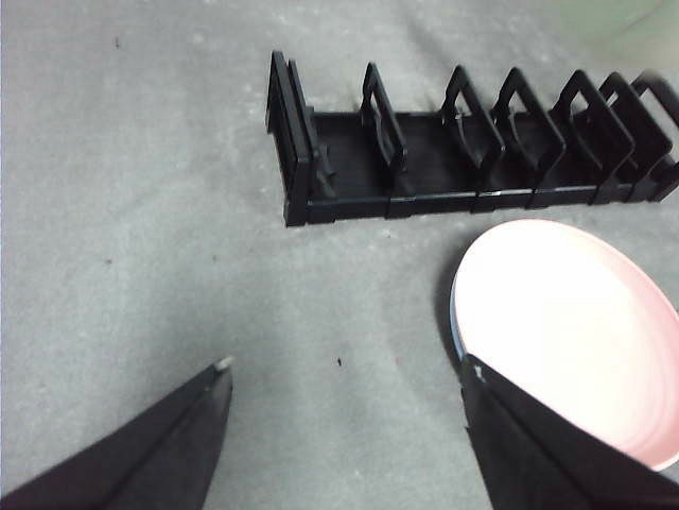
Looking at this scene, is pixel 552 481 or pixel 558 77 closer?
pixel 552 481

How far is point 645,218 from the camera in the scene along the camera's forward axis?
488 millimetres

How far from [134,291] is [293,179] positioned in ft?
0.448

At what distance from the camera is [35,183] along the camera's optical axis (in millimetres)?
368

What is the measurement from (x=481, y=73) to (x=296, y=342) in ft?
1.310

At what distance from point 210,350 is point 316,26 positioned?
397 mm

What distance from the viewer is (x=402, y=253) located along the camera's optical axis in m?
0.403

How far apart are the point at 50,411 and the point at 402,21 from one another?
21.22 inches

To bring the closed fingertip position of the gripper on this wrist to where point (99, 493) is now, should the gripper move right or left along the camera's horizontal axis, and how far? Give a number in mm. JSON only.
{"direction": "left", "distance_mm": 37}

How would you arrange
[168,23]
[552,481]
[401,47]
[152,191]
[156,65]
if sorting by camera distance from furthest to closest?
[401,47] → [168,23] → [156,65] → [152,191] → [552,481]

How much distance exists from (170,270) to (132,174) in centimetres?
9.6

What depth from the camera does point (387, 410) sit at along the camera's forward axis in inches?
12.97

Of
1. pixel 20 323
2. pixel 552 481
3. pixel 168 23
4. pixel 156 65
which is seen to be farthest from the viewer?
pixel 168 23

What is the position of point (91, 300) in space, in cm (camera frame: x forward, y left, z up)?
(32.9, 17.3, -3.0)

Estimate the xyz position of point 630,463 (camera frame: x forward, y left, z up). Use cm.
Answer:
(7.5, -4.4, -3.2)

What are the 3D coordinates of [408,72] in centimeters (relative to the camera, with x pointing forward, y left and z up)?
(53.6, -6.8, 20.3)

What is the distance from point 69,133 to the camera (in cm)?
39.9

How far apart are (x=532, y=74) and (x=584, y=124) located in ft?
0.367

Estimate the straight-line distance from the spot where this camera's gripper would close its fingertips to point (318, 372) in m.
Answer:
0.218

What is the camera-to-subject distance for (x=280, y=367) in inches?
13.00

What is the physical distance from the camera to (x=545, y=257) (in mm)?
418

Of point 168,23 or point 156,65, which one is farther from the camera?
point 168,23

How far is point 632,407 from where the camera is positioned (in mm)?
363

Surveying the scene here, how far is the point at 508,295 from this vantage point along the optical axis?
15.75 inches

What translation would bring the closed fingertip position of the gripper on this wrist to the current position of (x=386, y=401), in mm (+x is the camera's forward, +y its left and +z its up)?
(210, -26, -71)

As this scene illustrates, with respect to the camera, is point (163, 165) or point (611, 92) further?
point (611, 92)

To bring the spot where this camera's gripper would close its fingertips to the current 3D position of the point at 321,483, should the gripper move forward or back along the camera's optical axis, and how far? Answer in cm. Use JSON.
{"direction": "forward", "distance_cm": 17.4}
